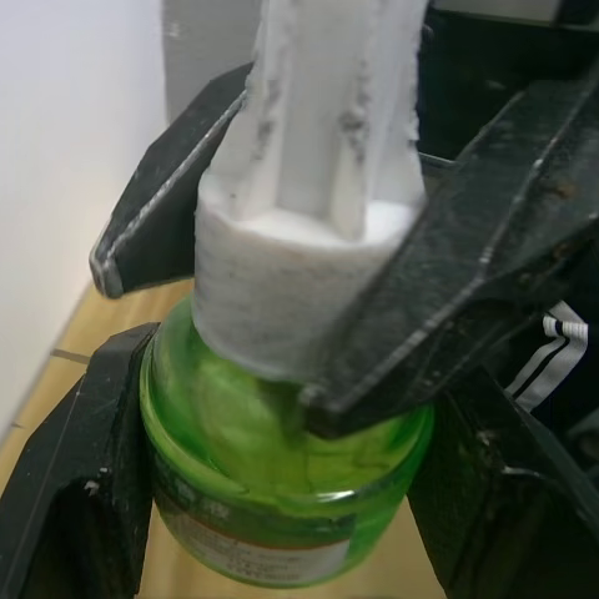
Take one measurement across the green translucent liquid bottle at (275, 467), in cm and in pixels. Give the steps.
True size ≈ 3.8 cm
Edge pixels: (140, 409), (392, 518)
Size in the image = √((392 − 140)² + (518 − 409)²) = 275 px
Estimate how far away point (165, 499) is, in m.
0.068
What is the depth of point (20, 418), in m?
0.362
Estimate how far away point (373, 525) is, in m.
0.065
